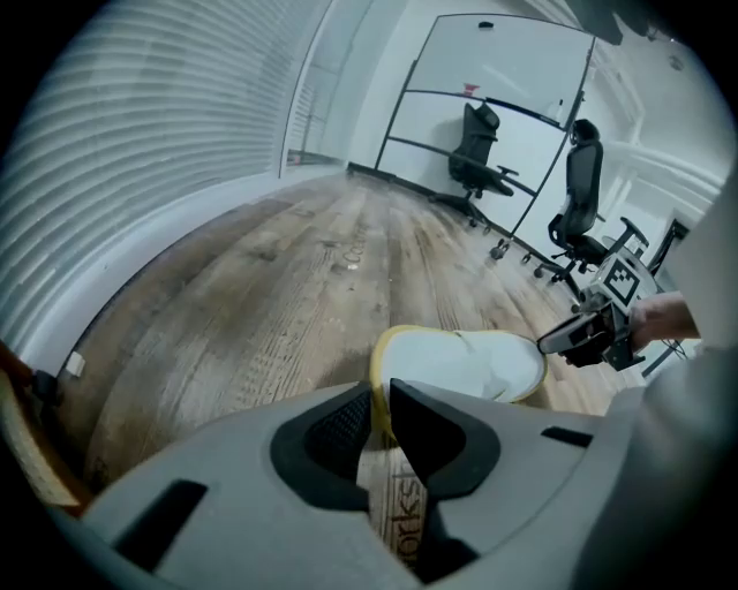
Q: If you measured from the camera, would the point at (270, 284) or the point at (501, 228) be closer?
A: the point at (270, 284)
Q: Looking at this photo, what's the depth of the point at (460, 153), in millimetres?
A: 1192 mm
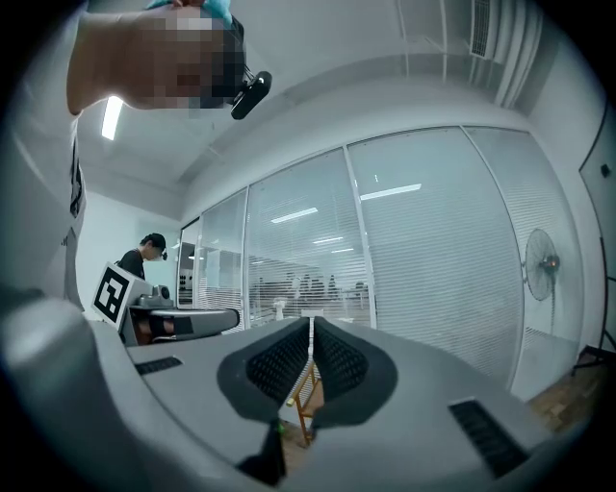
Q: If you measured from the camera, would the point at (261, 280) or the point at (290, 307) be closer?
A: the point at (290, 307)
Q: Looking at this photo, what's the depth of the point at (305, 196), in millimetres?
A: 1177 mm
